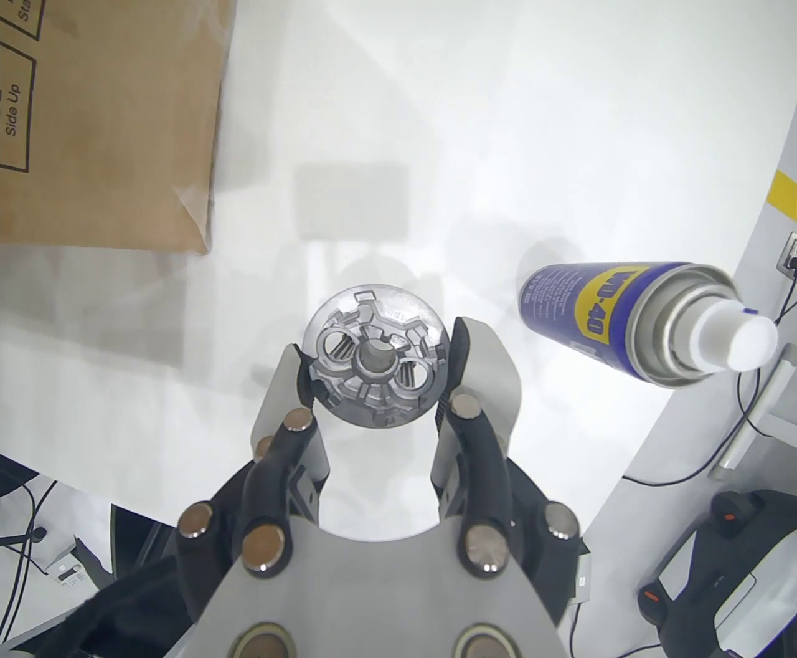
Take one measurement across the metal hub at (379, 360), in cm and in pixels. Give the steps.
Real span ≈ 5.6 cm
Edge pixels: (359, 286), (397, 427)
Span in the image = √((397 - 359)² + (427 - 286)²) = 146 px
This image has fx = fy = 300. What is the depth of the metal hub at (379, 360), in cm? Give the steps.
Depth = focal length × real span / span in the image = 300 × 5.6 / 146 = 11.5 cm
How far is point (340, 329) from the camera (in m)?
0.113
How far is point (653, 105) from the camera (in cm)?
16.1
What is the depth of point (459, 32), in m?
0.157
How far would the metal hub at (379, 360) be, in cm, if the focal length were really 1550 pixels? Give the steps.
Depth = focal length × real span / span in the image = 1550 × 5.6 / 146 = 59.5 cm
